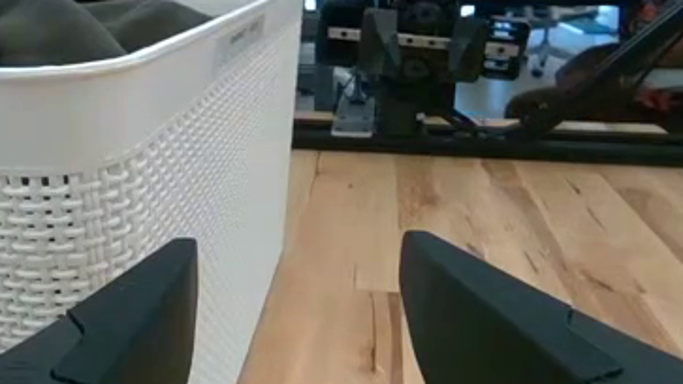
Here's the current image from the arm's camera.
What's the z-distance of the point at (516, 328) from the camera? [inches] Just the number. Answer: 2.9
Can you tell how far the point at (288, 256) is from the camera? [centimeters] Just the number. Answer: 48.3
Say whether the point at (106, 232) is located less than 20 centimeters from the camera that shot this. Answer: yep
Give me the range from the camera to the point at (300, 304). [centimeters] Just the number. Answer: 42.6
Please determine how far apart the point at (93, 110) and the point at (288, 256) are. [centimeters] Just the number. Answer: 36.2
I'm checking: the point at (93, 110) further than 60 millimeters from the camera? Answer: yep
